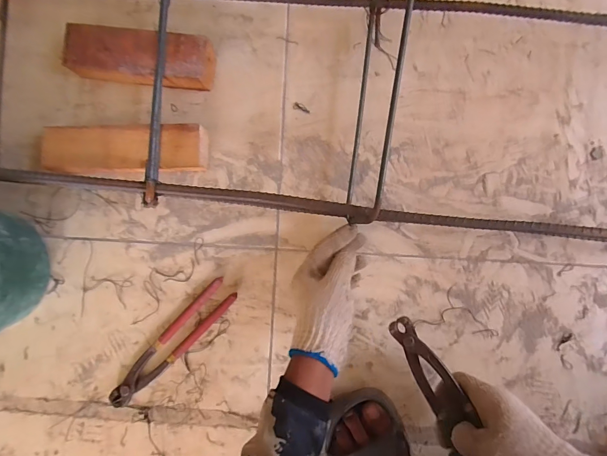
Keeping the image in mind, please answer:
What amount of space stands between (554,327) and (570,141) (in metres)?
0.253

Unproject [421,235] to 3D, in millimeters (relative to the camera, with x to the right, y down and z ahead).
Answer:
(164, 11, 476)

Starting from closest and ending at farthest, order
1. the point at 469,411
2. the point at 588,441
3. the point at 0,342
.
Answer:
the point at 469,411
the point at 588,441
the point at 0,342

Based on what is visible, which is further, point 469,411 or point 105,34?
point 105,34

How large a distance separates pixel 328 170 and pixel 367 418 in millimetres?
333

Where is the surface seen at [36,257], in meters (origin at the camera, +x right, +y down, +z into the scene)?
(-0.369, 0.041, 0.473)

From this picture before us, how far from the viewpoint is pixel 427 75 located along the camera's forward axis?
481 mm

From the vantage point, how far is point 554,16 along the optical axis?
16.86 inches

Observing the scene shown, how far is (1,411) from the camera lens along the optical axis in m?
0.505

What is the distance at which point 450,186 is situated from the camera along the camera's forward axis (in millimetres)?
474

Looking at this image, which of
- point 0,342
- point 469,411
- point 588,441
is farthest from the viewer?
point 0,342

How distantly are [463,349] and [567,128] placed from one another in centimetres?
33.3

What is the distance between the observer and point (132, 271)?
19.68 inches

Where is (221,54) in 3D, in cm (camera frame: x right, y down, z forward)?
(-12.0, -25.2, 49.9)

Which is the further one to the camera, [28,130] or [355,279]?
[28,130]

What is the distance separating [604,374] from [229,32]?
70.5 centimetres

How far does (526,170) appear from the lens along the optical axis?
468mm

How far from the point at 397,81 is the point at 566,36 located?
0.309m

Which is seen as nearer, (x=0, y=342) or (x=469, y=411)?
(x=469, y=411)

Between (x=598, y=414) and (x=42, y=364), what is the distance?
2.568ft

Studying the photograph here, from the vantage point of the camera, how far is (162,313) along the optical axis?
19.43 inches

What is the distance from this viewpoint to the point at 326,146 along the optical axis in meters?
0.486

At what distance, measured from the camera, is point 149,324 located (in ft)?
1.624
